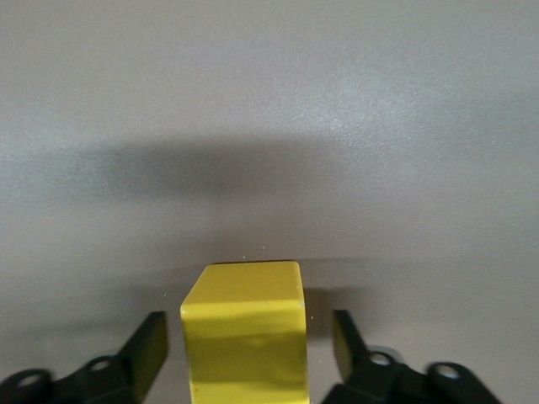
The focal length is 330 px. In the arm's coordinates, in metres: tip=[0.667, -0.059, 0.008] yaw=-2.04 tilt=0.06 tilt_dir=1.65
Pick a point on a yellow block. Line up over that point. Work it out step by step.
Yellow block: at (242, 310)
Going straight down, the gripper lands at: (250, 321)
Error right in the picture ≈ 0.000 m
Error up in the picture ≈ 0.020 m
Picture right, in the arm's axes = (cos(yaw), sin(yaw)) = (cos(-2.04), sin(-2.04)) = (-0.452, -0.892)
Picture up, in the arm's axes = (-sin(yaw), cos(yaw)) = (0.892, -0.452)
Move = error right × picture right + error up × picture up = 0.000 × (-0.452, -0.892) + 0.020 × (0.892, -0.452) = (0.018, -0.009) m
Goal = tip + move = (0.667, -0.059) + (0.018, -0.009) = (0.685, -0.068) m
Length of the move = √(0.018² + (-0.009)²) = 0.02012 m
Lined up before the move (within 0.02 m)? 0.02012 ≥ 0.02, so no
